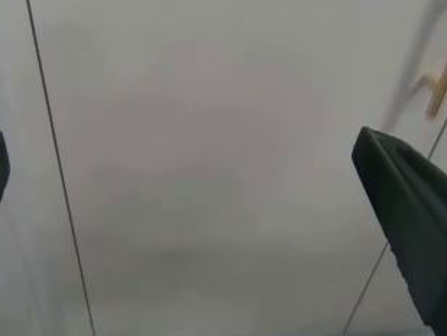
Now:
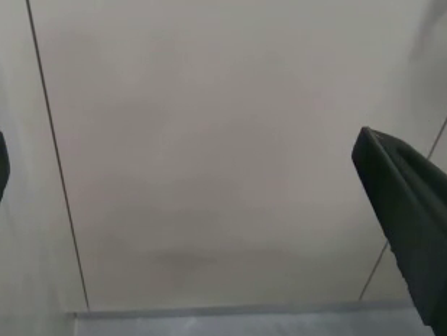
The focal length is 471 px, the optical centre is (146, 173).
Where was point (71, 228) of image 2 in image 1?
[79, 272]
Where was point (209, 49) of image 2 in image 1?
[202, 131]
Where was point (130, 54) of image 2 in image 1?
[133, 134]
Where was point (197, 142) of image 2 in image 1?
[192, 203]
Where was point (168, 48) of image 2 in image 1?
[166, 130]
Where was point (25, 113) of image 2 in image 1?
[39, 180]
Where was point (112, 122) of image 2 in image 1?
[116, 187]
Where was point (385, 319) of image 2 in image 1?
out of view
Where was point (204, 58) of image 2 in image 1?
[198, 137]
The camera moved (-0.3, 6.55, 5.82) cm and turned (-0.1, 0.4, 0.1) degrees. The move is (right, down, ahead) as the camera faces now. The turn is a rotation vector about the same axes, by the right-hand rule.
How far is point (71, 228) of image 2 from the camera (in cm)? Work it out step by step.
In image 1: (79, 272)
Lens distortion: small
Corrected for the turn = (79, 272) rotated by (0.1, -0.4, -0.1) degrees = (76, 271)
Parallax in y = 271 - 228 = 43 px
Pixels from centre = 271 - 173 = 98 px
Depth = (focal length * move down - pixels from centre * move ahead) / parallax = (471 * 6.55 - 98 * 5.82) / 43 = (3085.05 - 570.36) / 43 = 2514.69 / 43 = 58.5 cm
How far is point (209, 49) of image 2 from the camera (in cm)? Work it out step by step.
In image 1: (202, 131)
Lens distortion: small
Corrected for the turn = (202, 131) rotated by (0.1, -0.4, -0.1) degrees = (199, 130)
Parallax in y = 130 - 49 = 81 px
Pixels from centre = 130 - 173 = -43 px
Depth = (focal length * move down - pixels from centre * move ahead) / parallax = (471 * 6.55 - (-43) * 5.82) / 81 = (3085.05 - (-250.26)) / 81 = 3335.31 / 81 = 41.2 cm
